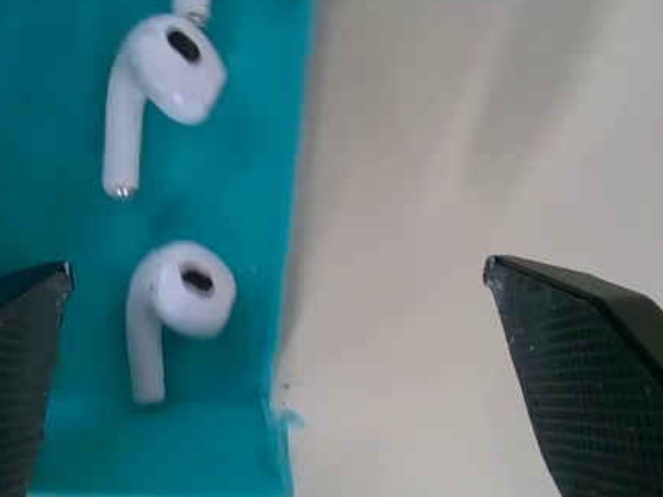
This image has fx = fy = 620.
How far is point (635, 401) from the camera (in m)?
0.066
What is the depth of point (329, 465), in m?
0.123
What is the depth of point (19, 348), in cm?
8.0
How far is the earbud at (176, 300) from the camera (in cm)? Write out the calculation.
Actual size ≈ 2.5 cm
Opposite edges: (129, 358), (215, 255)
Apparent size = √((215 − 129)² + (358 − 255)²) = 134 px
Distance = focal length × actual size ÷ apparent size = 620 × 2.5 ÷ 134 = 11.6 cm
